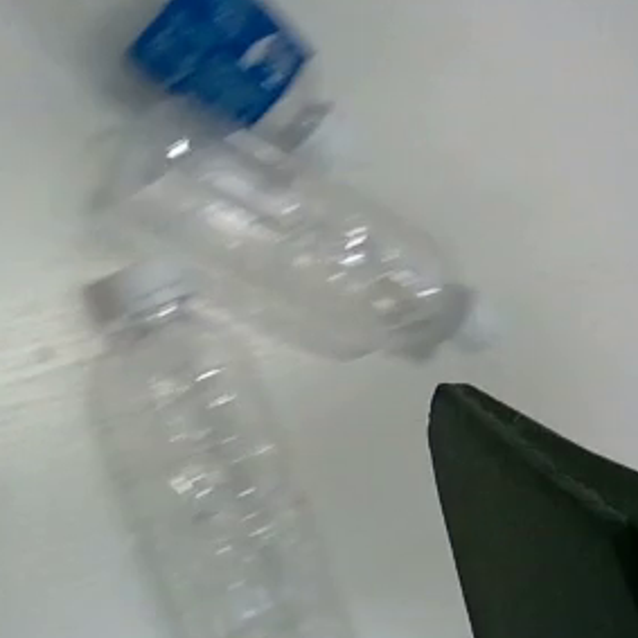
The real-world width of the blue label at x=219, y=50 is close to 7 centimeters.
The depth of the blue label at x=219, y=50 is 40 centimeters.
